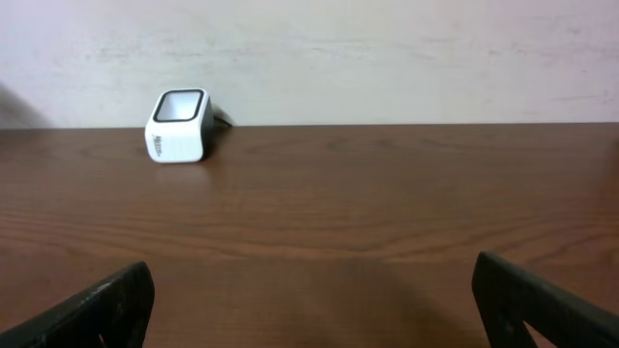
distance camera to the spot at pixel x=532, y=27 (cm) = 49.9
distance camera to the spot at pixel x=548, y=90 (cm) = 54.8
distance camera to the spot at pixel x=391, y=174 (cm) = 44.9
